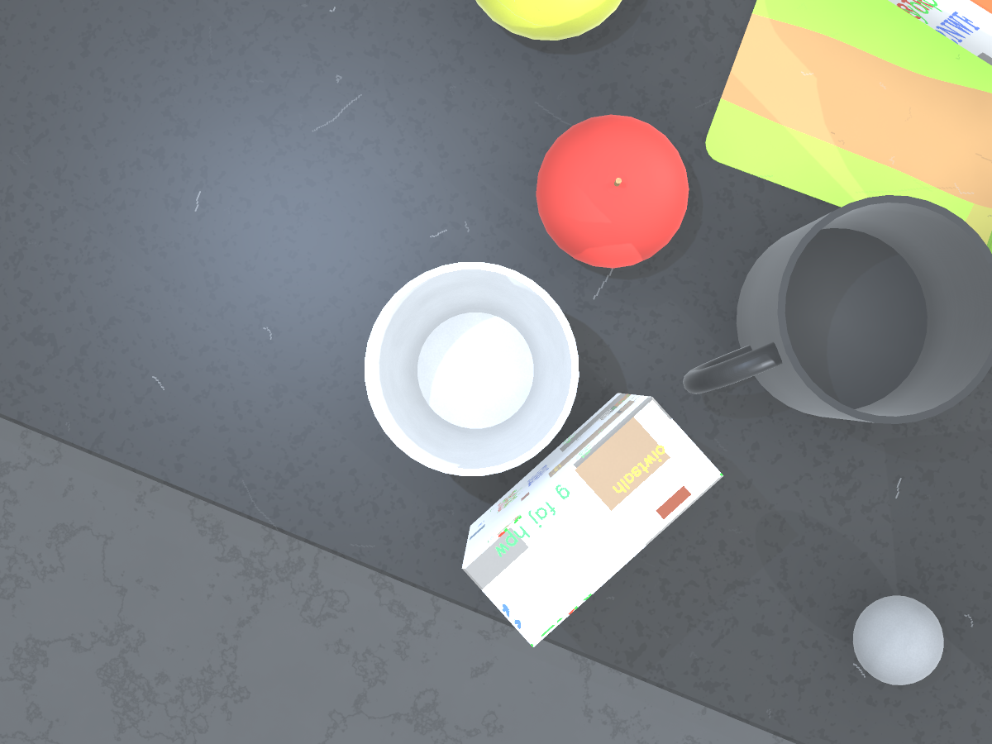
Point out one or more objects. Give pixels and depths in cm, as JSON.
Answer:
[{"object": "box", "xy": [585, 512], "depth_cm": 59.3}, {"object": "mug", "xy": [865, 315], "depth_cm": 76.4}]

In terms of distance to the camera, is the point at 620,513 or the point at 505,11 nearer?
the point at 620,513

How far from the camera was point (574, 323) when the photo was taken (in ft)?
2.520

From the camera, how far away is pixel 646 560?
2.518ft

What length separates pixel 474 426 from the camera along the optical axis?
2.506 feet

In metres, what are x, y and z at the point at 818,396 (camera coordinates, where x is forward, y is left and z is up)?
(0.654, -0.127, -0.010)

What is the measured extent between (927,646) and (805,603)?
61mm

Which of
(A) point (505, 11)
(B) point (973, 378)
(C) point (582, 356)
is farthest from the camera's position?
(C) point (582, 356)

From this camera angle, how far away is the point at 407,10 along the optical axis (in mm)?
769

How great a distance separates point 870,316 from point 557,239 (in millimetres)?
152

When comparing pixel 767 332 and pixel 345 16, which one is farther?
pixel 345 16

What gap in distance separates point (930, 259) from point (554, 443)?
0.187 meters

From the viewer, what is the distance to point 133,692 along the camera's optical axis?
169.6 cm

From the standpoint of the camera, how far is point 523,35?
737 mm

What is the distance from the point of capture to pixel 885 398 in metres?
0.759

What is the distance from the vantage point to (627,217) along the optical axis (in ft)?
2.324

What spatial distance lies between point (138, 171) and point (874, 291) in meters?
0.344

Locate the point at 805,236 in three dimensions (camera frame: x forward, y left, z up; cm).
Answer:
(65.4, -12.2, 5.3)
